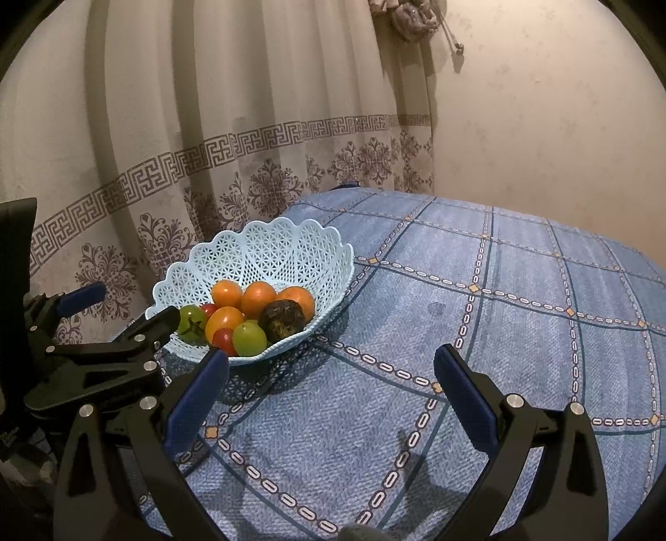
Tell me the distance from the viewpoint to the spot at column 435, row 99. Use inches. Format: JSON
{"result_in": 33.3}

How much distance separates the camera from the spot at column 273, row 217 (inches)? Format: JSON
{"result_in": 22.1}

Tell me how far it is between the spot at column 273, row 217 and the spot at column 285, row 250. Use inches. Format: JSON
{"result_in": 10.6}

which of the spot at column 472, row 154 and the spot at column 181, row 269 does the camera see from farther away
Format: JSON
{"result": "spot at column 472, row 154"}

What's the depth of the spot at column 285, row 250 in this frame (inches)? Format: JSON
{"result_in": 12.7}

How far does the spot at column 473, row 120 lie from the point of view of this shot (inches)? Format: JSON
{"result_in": 31.6}

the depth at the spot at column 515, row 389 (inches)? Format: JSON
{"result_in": 5.9}

